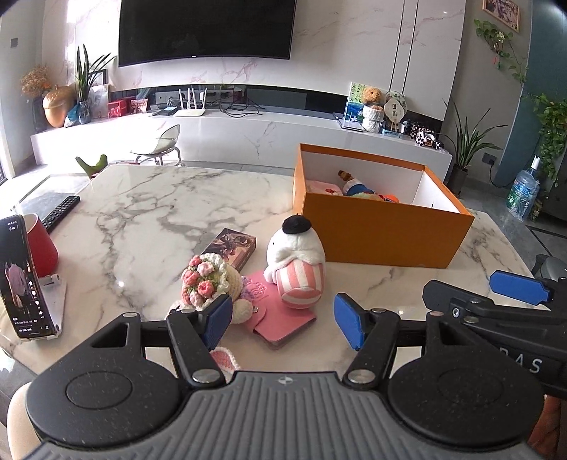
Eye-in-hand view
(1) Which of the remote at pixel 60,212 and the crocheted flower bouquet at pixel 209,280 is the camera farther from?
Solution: The remote.
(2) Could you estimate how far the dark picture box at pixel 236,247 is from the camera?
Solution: ~381 mm.
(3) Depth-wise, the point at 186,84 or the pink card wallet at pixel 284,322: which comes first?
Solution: The pink card wallet at pixel 284,322.
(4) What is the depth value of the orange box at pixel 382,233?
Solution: ~378 mm.
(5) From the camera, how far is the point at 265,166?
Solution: ~1633 mm.
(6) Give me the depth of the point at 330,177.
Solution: ~542 mm.
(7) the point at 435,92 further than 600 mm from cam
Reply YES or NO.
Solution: YES.
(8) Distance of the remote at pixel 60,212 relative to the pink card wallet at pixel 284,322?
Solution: ~524 mm.
